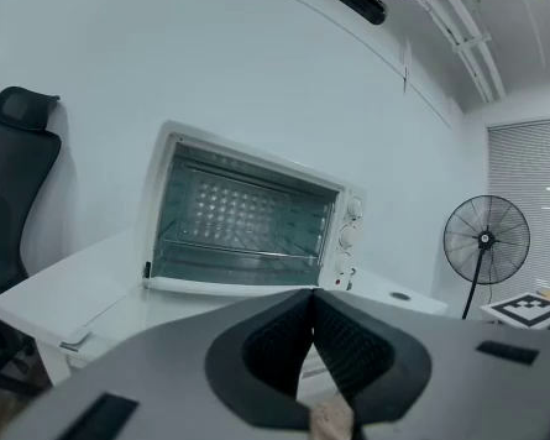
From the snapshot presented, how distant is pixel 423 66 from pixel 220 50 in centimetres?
177.1

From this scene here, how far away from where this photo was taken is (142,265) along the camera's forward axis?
10.06 inches

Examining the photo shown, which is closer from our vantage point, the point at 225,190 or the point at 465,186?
the point at 225,190

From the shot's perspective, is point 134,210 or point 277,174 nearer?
point 277,174

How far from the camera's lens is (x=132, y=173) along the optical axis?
1.989 ft

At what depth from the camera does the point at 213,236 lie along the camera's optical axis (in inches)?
20.04

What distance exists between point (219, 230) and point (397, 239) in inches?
43.97

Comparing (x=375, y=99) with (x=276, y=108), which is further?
(x=375, y=99)

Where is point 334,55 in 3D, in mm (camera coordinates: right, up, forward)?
(299, 914, 763)

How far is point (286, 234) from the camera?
0.556 metres

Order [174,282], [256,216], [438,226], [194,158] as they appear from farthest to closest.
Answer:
1. [438,226]
2. [256,216]
3. [194,158]
4. [174,282]

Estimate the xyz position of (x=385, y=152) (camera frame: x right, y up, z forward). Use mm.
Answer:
(663, 406, 958)

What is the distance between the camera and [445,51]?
3.678ft

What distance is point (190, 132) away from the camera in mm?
244

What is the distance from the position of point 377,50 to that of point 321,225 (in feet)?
4.555

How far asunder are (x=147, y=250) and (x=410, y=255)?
1503 mm

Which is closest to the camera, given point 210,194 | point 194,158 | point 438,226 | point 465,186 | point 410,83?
point 194,158

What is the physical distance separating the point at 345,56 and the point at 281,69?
0.460 meters

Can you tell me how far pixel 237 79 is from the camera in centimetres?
65.9

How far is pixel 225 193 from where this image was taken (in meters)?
0.509

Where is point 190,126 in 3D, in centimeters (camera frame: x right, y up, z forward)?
(-12.4, 13.0, 24.0)

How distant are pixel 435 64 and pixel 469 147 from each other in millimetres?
1008

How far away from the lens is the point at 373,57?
33.29 inches
